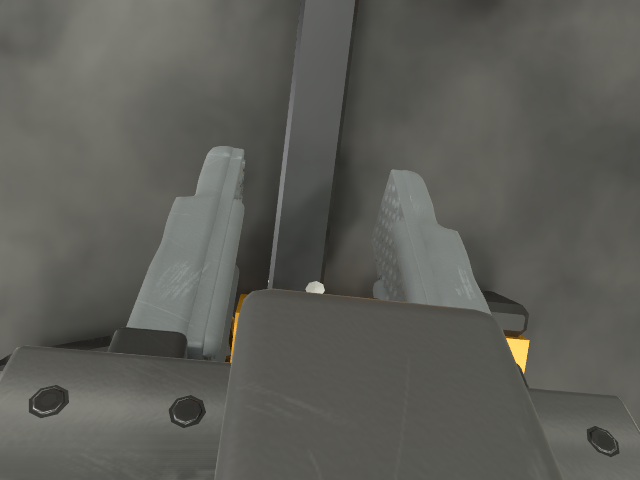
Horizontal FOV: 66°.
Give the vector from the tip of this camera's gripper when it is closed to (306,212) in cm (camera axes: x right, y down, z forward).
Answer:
(-0.2, 0.4, 1.8)

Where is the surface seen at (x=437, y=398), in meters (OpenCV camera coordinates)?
(0.011, 0.015, 0.048)

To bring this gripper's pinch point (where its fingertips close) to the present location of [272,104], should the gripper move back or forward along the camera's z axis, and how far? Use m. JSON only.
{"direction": "forward", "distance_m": 0.030}

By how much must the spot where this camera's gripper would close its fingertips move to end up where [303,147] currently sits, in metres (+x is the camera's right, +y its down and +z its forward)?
(-0.003, -0.019, 0.016)

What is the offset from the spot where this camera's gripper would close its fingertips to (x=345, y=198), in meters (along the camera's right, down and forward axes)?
(0.013, -0.002, 0.037)

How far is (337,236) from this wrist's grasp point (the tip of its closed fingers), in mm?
41

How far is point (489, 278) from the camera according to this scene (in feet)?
0.67

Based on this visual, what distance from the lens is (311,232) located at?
0.579 feet

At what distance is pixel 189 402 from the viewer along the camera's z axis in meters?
0.07

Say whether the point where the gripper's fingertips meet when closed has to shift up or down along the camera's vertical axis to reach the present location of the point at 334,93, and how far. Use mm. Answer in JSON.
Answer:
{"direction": "up", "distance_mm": 37}

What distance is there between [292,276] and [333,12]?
0.306 ft

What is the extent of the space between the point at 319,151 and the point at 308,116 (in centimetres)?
1.3

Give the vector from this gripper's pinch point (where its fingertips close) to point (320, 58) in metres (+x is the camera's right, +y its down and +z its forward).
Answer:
(0.003, -0.049, 0.013)

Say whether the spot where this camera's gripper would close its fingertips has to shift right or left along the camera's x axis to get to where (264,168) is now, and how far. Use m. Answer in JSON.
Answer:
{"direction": "left", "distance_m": 0.019}

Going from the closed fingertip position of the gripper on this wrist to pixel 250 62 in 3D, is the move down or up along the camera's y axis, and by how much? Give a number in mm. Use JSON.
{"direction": "up", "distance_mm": 53}

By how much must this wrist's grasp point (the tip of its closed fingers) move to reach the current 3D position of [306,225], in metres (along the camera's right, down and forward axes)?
(-0.002, 0.009, 0.018)

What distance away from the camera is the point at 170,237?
0.11 m

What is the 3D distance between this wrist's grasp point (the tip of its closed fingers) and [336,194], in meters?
0.04

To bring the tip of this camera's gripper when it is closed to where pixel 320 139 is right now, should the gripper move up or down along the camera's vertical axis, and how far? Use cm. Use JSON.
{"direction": "up", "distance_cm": 2.1}
